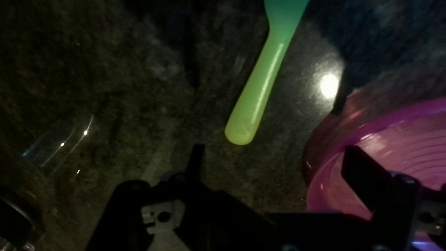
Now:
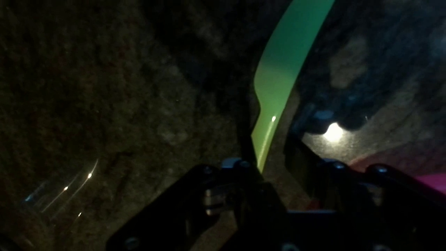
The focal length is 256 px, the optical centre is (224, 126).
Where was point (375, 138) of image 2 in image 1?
[383, 59]
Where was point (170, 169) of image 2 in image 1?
[163, 108]
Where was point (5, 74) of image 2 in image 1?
out of view
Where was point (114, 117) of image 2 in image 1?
[97, 50]
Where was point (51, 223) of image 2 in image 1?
[49, 173]
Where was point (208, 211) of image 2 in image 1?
on the gripper
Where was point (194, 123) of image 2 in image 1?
[185, 52]
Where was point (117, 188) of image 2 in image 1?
[110, 132]
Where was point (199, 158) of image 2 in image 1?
[193, 94]
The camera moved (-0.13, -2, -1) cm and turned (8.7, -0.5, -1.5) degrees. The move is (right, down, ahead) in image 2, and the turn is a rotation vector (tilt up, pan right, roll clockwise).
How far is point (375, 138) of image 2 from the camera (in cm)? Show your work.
In image 1: (383, 59)
Lens distortion: small
With the camera's turn undone = (383, 59) rotated by (-8.7, 0.5, 1.5) degrees = (383, 103)
Parallax in y = 103 − 138 = -35 px
Pixels from centre = 103 − 126 = -23 px
Depth = (focal length × move down − pixels from centre × move ahead) / parallax = (256 × (-2) − (-23) × (-1)) / (-35) = (-512 − 23) / (-35) = -535 / (-35) = 15.3 cm
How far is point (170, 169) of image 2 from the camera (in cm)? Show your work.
In image 1: (163, 108)
Lens distortion: small
With the camera's turn undone = (163, 108) rotated by (-8.7, 0.5, 1.5) degrees = (165, 145)
Parallax in y = 145 − 169 = -24 px
Pixels from centre = 145 − 126 = 19 px
Depth = (focal length × move down − pixels from centre × move ahead) / parallax = (256 × (-2) − 19 × (-1)) / (-24) = (-512 − (-19)) / (-24) = -493 / (-24) = 20.5 cm
